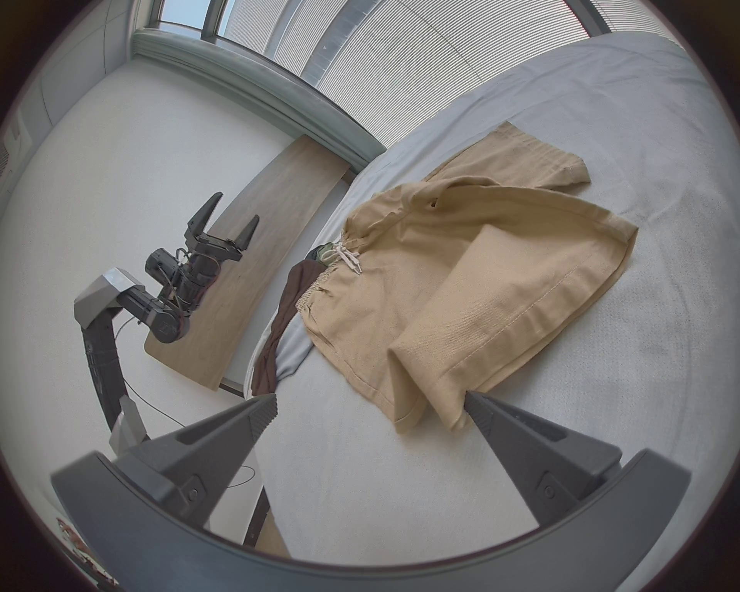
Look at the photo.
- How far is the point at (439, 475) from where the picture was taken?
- 10.8 cm.
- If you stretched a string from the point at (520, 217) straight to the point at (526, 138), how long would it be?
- 18.0 cm.
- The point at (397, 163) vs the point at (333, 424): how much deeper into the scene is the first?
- 40.0 cm.
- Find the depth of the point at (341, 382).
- 25.7 cm.
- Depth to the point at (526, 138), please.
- 18.5 cm.
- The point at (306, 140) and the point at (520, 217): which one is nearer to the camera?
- The point at (520, 217).
